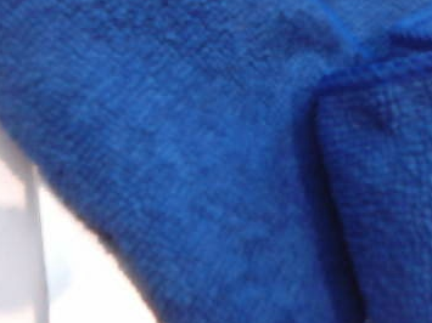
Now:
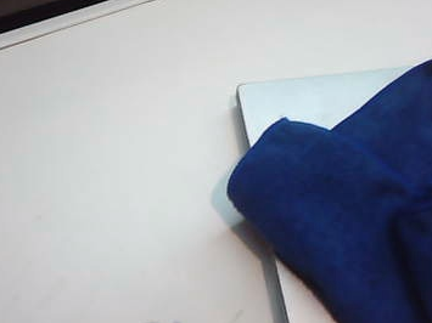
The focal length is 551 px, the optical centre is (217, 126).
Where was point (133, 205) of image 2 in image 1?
out of view
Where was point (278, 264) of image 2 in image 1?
[44, 197]
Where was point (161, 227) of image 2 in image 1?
out of view
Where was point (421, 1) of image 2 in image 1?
out of view
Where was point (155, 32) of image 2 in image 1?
out of view
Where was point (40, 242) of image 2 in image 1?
out of view
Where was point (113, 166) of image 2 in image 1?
out of view
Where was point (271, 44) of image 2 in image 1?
out of view
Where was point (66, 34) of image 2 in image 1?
out of view
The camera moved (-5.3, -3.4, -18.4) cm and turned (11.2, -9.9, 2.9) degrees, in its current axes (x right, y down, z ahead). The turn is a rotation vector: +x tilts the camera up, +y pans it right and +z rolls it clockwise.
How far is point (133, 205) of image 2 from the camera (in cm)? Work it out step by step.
In image 1: out of view, so can't triangulate
Depth ≈ 35.9 cm
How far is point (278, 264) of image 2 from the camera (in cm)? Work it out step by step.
In image 1: (44, 197)
Lens distortion: small
With the camera's turn undone = (44, 197) rotated by (-11.2, 9.9, -2.9) degrees = (145, 313)
Disparity in x = 145 - 278 = -133 px
Pixels from centre = 145 - 217 = -72 px
Depth = (focal length · move right - pixels from centre · move ahead) / disparity = (551 · (-5.3) - (-72) · (-18.4)) / (-133) = (-2920.3 - 1324.8) / (-133) = -4245.1 / (-133) = 31.9 cm
